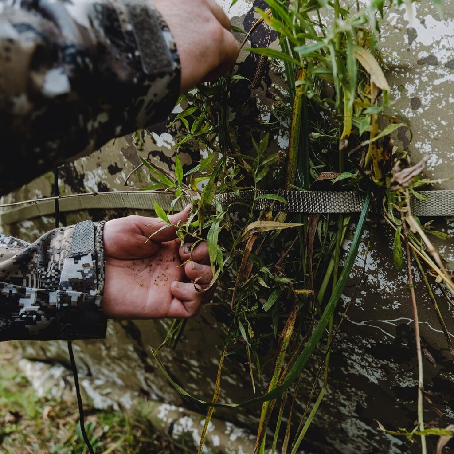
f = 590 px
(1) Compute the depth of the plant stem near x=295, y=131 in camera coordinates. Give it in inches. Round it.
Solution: About 24 in
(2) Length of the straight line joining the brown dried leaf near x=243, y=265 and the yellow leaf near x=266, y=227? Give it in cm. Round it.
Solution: About 5 cm
